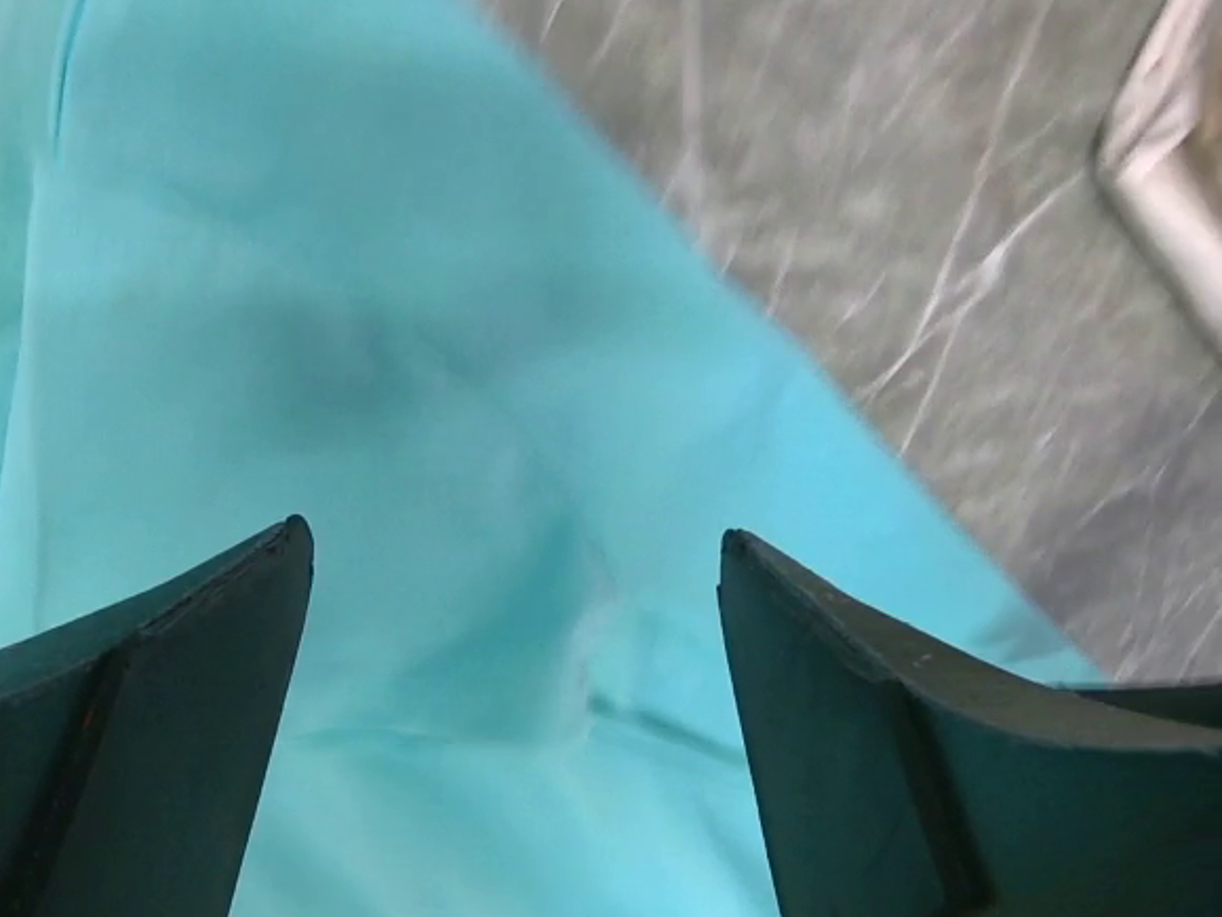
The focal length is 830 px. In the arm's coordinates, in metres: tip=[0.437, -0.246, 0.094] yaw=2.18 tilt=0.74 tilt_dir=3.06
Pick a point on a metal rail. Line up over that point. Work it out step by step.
Metal rail: pixel (1170, 146)
Spot straight below the gripper: (366, 419)
Offset right in the picture ≈ 0.302 m
Offset up in the picture ≈ 0.072 m
Picture right, in the arm's axes = (cos(yaw), sin(yaw)) = (cos(2.18), sin(2.18)) = (-0.572, 0.820)
Picture up, in the arm's axes = (-sin(yaw), cos(yaw)) = (-0.820, -0.572)
Move = offset right * picture right + offset up * picture up = 0.302 * (-0.572, 0.820) + 0.072 * (-0.820, -0.572) = (-0.232, 0.206) m
Goal = tip + move = (0.437, -0.246) + (-0.232, 0.206) = (0.205, -0.040) m
Distance to move = sqrt((-0.232)^2 + 0.206^2) = 0.310 m
Lined up to begin with (within 0.02 m)? 0.310 >= 0.02, so no
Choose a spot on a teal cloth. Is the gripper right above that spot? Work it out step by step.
Teal cloth: pixel (359, 357)
Spot straight below the gripper: (366, 419)
Offset right in the picture ≈ -0.002 m
Offset up in the picture ≈ 0.017 m
Picture right, in the arm's axes = (cos(yaw), sin(yaw)) = (cos(2.18), sin(2.18)) = (-0.572, 0.820)
Picture up, in the arm's axes = (-sin(yaw), cos(yaw)) = (-0.820, -0.572)
Move = offset right * picture right + offset up * picture up = -0.002 * (-0.572, 0.820) + 0.017 * (-0.820, -0.572) = (-0.013, -0.011) m
Goal = tip + move = (0.437, -0.246) + (-0.013, -0.011) = (0.424, -0.257) m
Distance to move = sqrt((-0.013)^2 + (-0.011)^2) = 0.017 m
Lined up (within 0.02 m)? 0.017 < 0.02, so yes
